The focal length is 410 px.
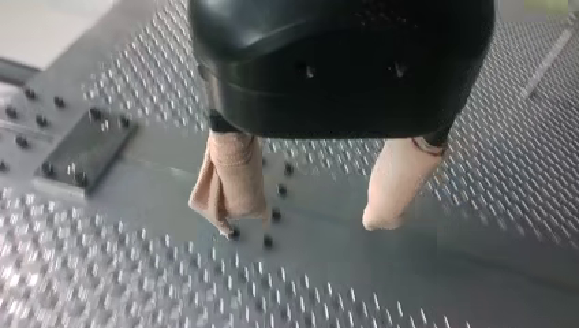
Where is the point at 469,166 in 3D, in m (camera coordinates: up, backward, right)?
(0.013, -0.485, 0.204)

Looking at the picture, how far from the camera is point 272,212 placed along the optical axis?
38.7 cm

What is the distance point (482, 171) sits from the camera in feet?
1.59

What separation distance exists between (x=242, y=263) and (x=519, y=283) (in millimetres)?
257

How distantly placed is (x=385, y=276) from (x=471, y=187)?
0.17 m

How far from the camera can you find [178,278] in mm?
328

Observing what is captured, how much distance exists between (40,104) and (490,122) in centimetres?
53.2

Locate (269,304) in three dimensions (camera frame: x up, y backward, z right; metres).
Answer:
(-0.100, -0.327, -0.019)

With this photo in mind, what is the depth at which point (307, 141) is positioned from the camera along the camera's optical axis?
0.46 meters

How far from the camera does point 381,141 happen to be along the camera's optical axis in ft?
1.59

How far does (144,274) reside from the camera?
325 mm

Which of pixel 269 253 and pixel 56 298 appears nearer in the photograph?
pixel 56 298

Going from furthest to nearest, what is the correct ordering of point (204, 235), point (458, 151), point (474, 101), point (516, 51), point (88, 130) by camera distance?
point (516, 51)
point (474, 101)
point (458, 151)
point (88, 130)
point (204, 235)

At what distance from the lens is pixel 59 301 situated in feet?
0.98

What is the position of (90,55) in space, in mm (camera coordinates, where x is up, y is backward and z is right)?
(143, -489, -239)

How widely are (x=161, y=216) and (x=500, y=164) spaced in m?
0.39

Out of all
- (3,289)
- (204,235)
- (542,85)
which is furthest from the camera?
(542,85)

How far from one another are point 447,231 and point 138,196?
296 millimetres

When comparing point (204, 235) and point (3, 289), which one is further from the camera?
point (204, 235)

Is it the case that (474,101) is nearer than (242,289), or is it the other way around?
(242,289)

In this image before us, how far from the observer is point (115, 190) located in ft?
1.22

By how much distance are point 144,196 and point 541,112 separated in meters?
0.54

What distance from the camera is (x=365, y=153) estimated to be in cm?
46.7
